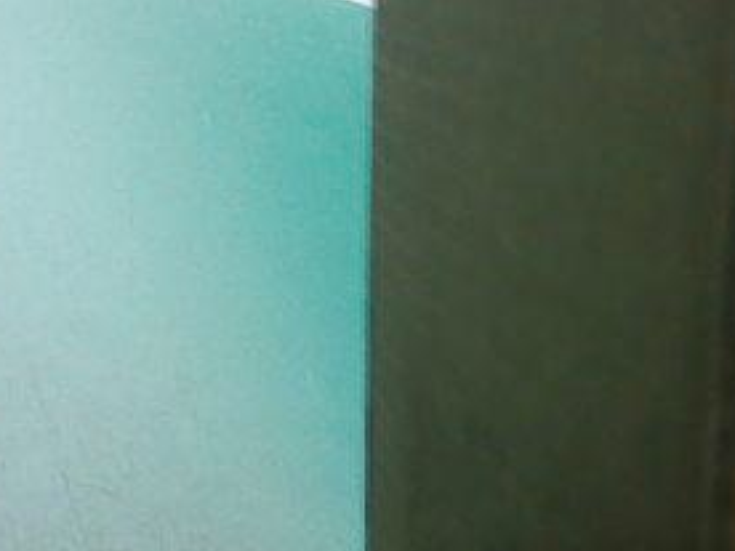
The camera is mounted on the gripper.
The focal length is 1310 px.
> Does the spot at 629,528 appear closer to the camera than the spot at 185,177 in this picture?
Yes.
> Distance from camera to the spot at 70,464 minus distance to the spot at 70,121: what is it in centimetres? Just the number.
-9
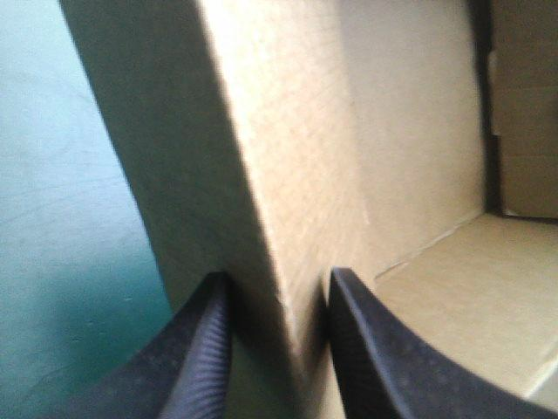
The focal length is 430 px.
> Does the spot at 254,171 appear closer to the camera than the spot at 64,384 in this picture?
Yes.
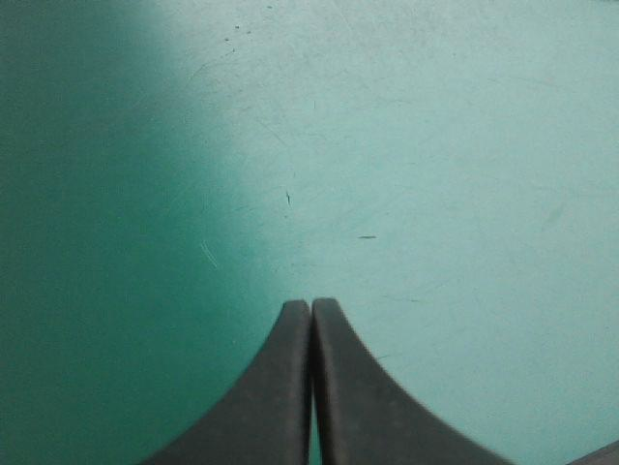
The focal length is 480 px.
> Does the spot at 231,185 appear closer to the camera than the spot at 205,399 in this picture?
No.
